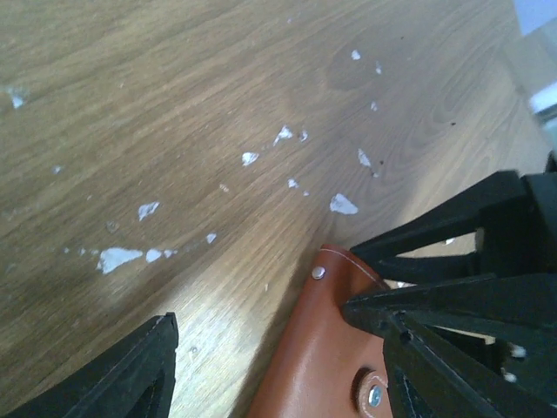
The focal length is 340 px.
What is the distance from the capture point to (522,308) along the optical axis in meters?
0.103

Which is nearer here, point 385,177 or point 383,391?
point 383,391

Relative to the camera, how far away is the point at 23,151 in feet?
0.323

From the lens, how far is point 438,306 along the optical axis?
0.121 metres

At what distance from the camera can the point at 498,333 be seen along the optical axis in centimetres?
10.7

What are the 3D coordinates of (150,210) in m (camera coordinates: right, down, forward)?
(-0.045, -0.001, 0.120)

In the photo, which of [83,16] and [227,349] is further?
[227,349]

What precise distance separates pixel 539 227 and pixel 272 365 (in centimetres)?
11.7

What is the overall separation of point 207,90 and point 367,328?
0.122 m

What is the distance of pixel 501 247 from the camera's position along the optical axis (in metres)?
0.146

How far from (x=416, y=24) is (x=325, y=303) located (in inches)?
8.70

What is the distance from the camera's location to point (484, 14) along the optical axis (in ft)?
1.120

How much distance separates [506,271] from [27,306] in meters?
0.183

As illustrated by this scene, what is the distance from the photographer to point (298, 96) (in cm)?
17.0

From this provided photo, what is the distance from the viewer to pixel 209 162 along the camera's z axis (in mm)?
136

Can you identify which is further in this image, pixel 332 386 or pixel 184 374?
pixel 332 386

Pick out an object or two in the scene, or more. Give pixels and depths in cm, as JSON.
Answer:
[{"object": "wallet", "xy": [317, 357], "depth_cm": 14.7}]

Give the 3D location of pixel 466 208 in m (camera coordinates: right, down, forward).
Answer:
(0.079, -0.002, 0.142)
